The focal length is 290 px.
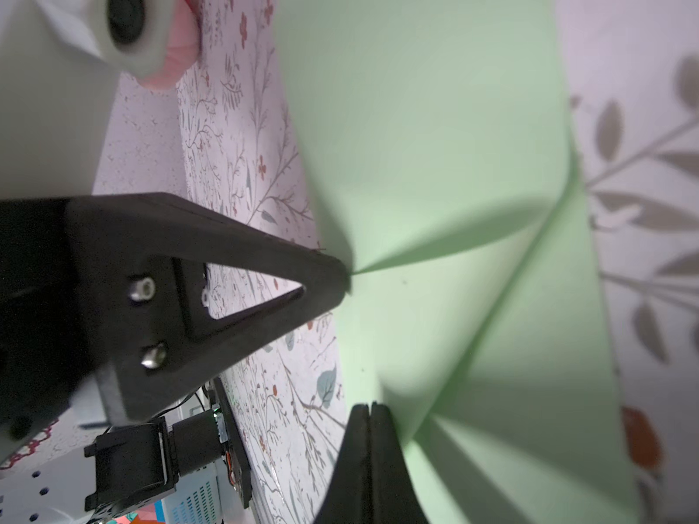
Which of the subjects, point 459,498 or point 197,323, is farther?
point 197,323

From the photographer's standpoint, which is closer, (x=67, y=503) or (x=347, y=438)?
(x=347, y=438)

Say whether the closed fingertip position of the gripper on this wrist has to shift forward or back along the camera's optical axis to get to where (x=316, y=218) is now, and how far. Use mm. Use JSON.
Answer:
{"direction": "forward", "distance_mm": 37}

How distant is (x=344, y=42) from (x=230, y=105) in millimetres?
175

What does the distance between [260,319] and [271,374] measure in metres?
0.14

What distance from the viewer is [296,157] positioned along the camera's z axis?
14.3 centimetres

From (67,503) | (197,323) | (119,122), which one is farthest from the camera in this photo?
(119,122)

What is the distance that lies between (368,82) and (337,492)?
0.09 m

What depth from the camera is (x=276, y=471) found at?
257 millimetres

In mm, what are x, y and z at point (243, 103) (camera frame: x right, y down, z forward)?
(-71, -101, 203)

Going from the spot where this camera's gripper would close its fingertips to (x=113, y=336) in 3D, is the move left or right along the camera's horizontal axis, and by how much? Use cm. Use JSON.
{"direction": "left", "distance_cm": 7.4}

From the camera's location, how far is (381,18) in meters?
0.07

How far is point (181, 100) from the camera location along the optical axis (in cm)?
44.8

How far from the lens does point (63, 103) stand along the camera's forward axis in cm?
9.8

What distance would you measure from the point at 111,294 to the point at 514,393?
10.8 centimetres

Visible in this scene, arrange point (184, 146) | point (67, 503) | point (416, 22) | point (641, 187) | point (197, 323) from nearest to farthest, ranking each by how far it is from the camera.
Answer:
point (641, 187) → point (416, 22) → point (197, 323) → point (67, 503) → point (184, 146)

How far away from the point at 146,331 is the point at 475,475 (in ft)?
0.34

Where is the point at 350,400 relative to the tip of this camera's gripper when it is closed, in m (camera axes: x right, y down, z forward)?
(-0.006, 0.008, 0.034)

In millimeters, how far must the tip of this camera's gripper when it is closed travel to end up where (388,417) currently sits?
12

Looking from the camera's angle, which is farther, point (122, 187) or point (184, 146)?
point (122, 187)

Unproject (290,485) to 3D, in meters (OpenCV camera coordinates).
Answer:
(-0.043, 0.156, 0.227)

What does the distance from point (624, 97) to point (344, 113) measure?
0.07m

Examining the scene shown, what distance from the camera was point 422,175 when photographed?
2.75 inches

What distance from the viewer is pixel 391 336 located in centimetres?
9.6

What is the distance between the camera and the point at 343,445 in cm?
7.6

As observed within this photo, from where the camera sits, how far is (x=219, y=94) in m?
0.26

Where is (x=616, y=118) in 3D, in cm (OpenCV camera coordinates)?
(4.2, -2.1, 4.2)
